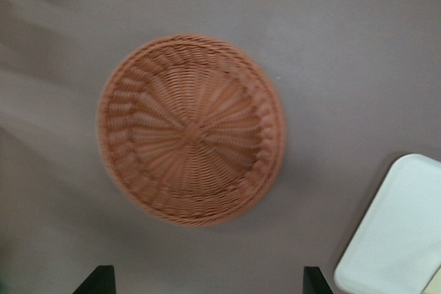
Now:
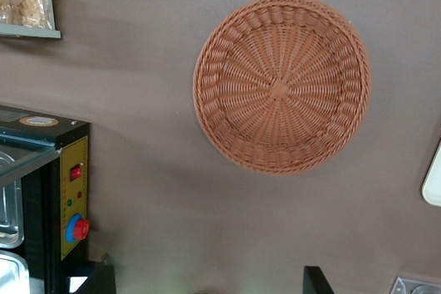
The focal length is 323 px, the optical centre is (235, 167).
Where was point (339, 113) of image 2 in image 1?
[253, 171]
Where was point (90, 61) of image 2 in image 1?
[5, 63]
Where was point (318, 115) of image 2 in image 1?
[231, 169]
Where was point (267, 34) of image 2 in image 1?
[189, 73]
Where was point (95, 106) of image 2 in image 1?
[4, 110]
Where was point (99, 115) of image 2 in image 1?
[6, 120]
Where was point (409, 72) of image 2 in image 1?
[335, 143]
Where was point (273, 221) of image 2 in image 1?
[173, 271]
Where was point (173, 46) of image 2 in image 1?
[94, 66]
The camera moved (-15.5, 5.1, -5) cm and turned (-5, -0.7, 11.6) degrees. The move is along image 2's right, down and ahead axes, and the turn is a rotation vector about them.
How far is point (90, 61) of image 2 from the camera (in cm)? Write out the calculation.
Match in image 1: (5, 63)
Lens distortion: small
Corrected for the turn = (5, 63) rotated by (5, 0.7, -11.6) degrees = (-14, 82)
Disparity in x = -14 - 90 = -104 px
Pixels from centre = -14 - 235 = -249 px
Depth = (focal length · move right - pixels from centre · move ahead) / disparity = (323 · (-15.5) - (-249) · (-5)) / (-104) = (-5006.5 - 1245) / (-104) = -6251.5 / (-104) = 60.1 cm
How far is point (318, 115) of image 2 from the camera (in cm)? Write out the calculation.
Match in image 1: (231, 169)
Lens distortion: small
Corrected for the turn = (231, 169) rotated by (5, 0.7, -11.6) degrees = (233, 141)
Disparity in x = 233 - 318 = -85 px
Pixels from centre = 233 - 235 = -2 px
Depth = (focal length · move right - pixels from centre · move ahead) / disparity = (323 · (-15.5) - (-2) · (-5)) / (-85) = (-5006.5 - 10) / (-85) = -5016.5 / (-85) = 59.0 cm
